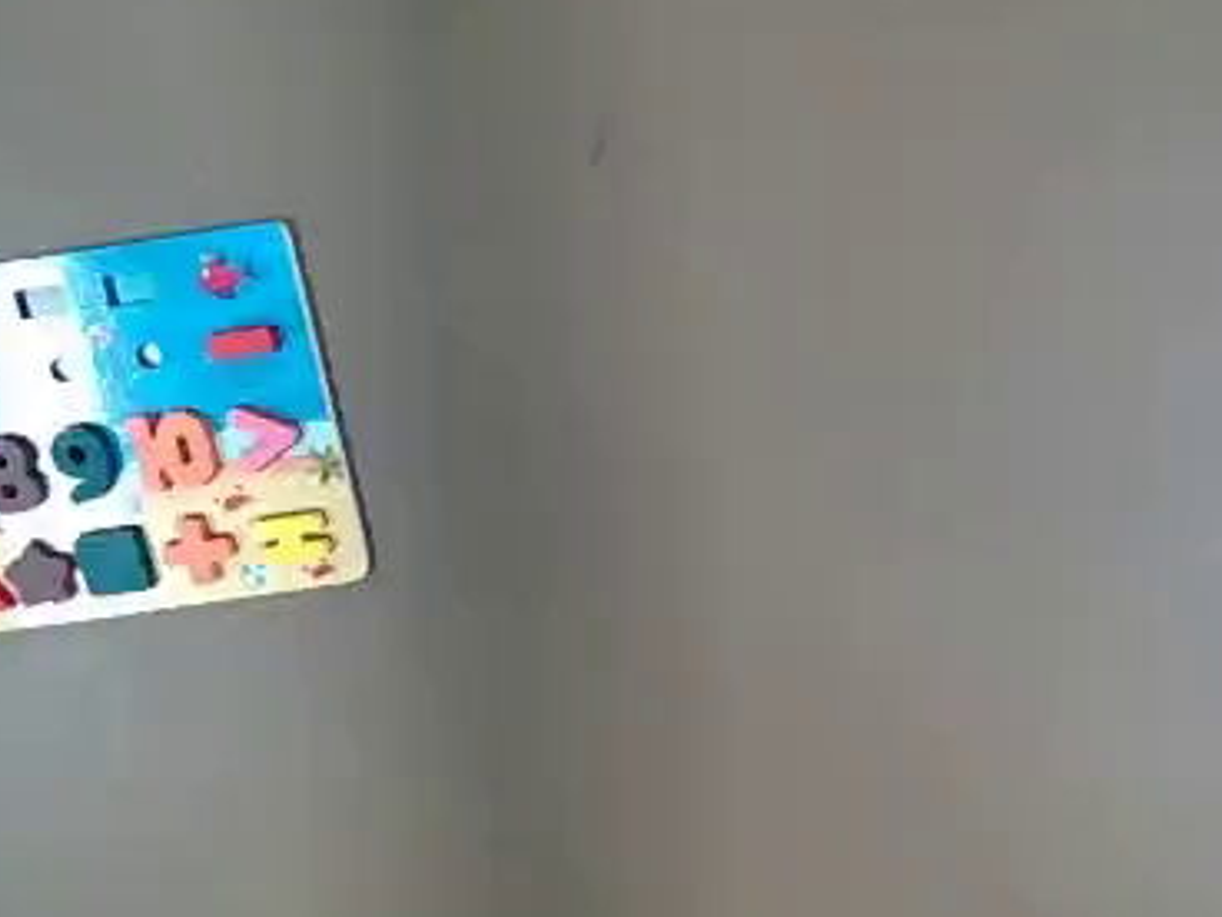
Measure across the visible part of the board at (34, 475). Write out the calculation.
True size ≈ 17.7 cm
Opposite edges: (5, 263), (54, 621)
Size in pixels = √((54 − 5)² + (621 − 263)²) = 361 px
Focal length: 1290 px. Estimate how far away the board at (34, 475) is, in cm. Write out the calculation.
Distance from the camera = focal length × true size ÷ size in pixels = 1290 × 17.7 ÷ 361 = 63.2 cm
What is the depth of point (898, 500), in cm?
63.0
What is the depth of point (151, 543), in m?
0.633
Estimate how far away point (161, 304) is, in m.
0.604
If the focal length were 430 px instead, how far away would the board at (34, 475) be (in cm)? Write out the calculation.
Distance from the camera = focal length × true size ÷ size in pixels = 430 × 17.7 ÷ 361 = 21.1 cm
